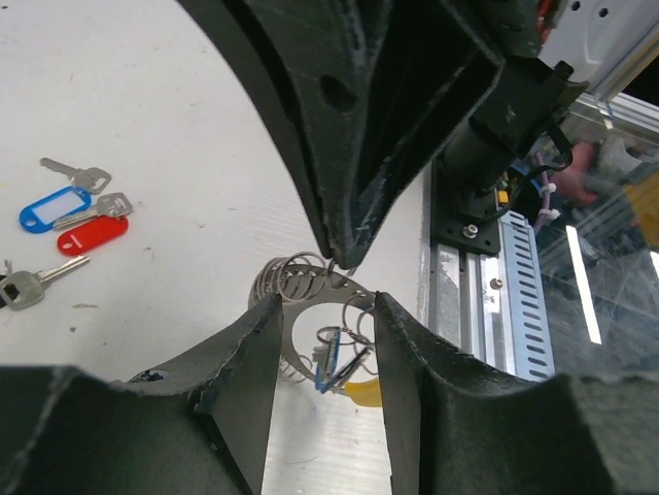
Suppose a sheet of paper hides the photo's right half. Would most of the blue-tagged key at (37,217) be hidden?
No
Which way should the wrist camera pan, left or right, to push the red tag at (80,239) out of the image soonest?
Right
